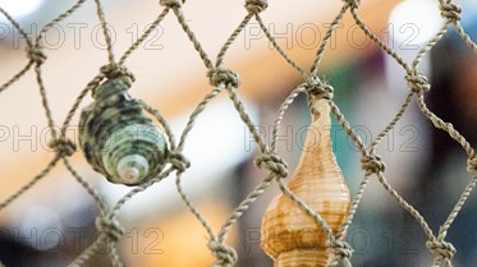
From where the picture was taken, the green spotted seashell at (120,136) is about 623 mm away.
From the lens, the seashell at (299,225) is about 674 mm away.
